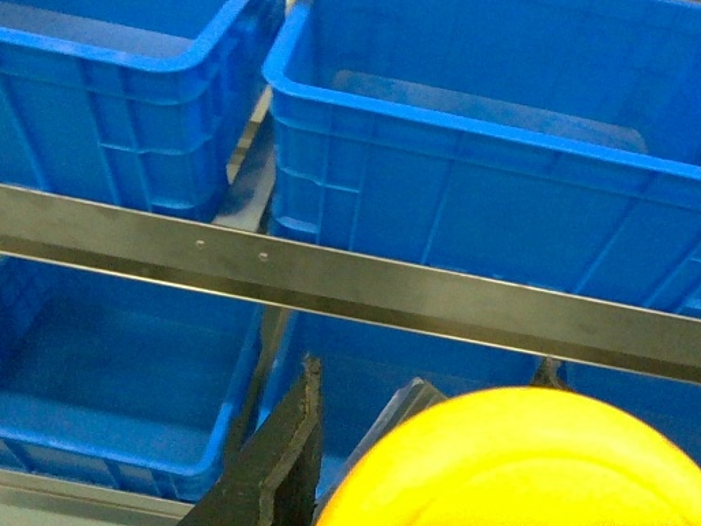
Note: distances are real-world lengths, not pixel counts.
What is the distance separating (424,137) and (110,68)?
0.703 feet

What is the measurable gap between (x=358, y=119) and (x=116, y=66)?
0.527 feet

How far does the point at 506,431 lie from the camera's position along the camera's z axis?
81 millimetres

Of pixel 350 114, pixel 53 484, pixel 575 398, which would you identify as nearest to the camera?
pixel 575 398

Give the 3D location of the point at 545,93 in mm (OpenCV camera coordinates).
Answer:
(238, -207, 657)

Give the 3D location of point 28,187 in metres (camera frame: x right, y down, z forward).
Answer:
(-0.271, -0.063, 0.472)

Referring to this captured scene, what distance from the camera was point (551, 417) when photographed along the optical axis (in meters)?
0.083

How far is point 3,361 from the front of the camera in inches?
35.78

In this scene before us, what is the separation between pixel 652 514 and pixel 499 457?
2.0 centimetres

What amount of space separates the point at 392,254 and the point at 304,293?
0.099 m

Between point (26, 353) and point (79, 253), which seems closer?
point (79, 253)

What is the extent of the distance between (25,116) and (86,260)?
6.00 inches

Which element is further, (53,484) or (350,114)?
(53,484)

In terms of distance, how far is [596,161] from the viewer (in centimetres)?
36.2

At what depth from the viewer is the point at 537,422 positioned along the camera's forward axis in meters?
0.095

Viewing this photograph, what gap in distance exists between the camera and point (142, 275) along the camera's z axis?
1.734 ft

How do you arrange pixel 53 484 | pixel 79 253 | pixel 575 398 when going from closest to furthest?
pixel 575 398 < pixel 79 253 < pixel 53 484

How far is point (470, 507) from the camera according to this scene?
0.071 meters

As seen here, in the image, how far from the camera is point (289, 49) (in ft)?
1.296

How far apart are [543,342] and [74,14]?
66.5 cm

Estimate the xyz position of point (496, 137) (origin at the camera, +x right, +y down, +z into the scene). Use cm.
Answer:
(9.5, -8.2, 35.3)

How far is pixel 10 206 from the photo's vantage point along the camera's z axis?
483 millimetres
